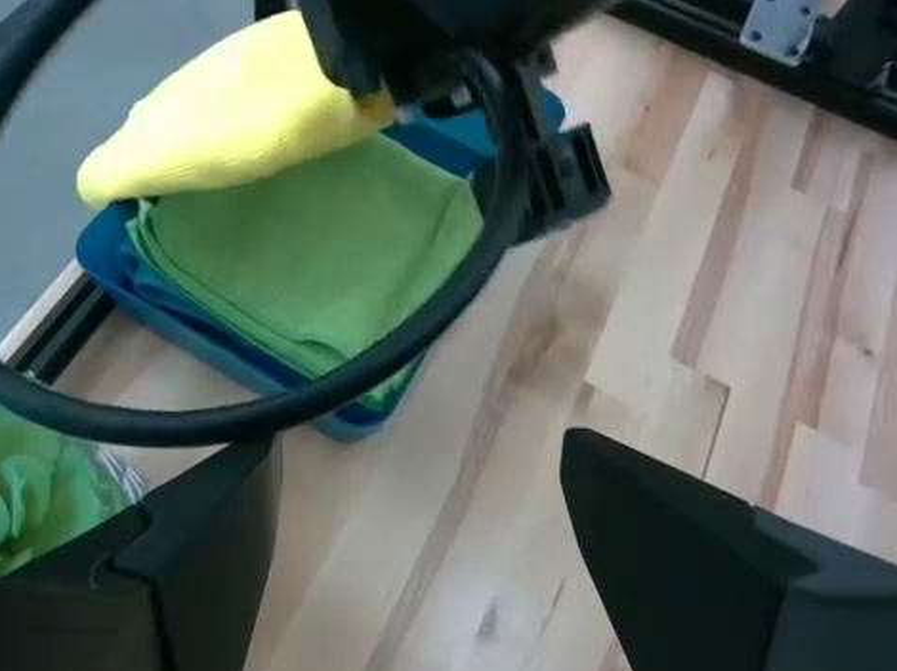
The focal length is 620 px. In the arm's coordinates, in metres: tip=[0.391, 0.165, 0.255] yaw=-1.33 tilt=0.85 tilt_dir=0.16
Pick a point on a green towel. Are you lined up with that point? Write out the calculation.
Green towel: at (306, 254)
Where the gripper would land, going straight down: (349, 602)
Error right in the image: about -0.030 m
Error up in the image: about 0.175 m
Image right, in the arm's axes = (cos(yaw), sin(yaw)) = (cos(-1.33), sin(-1.33)) = (0.238, -0.971)
Image up, in the arm's axes = (-sin(yaw), cos(yaw)) = (0.971, 0.238)
Move = error right * image right + error up * image up = -0.030 * (0.238, -0.971) + 0.175 * (0.971, 0.238) = (0.163, 0.071) m
Target = tip + move = (0.391, 0.165) + (0.163, 0.071) = (0.554, 0.236) m
Length of the move = sqrt(0.163^2 + 0.071^2) = 0.178 m
Lined up (within 0.02 m)? 0.178 >= 0.02, so no
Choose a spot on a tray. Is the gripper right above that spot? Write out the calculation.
Tray: at (201, 340)
Where the gripper would land, going straight down: (349, 602)
Error right in the image: about -0.084 m
Error up in the image: about 0.126 m
Image right, in the arm's axes = (cos(yaw), sin(yaw)) = (cos(-1.33), sin(-1.33)) = (0.238, -0.971)
Image up, in the arm's axes = (-sin(yaw), cos(yaw)) = (0.971, 0.238)
Move = error right * image right + error up * image up = -0.084 * (0.238, -0.971) + 0.126 * (0.971, 0.238) = (0.102, 0.112) m
Target = tip + move = (0.391, 0.165) + (0.102, 0.112) = (0.493, 0.277) m
Length of the move = sqrt(0.102^2 + 0.112^2) = 0.151 m
Lined up (within 0.02 m)? 0.151 >= 0.02, so no
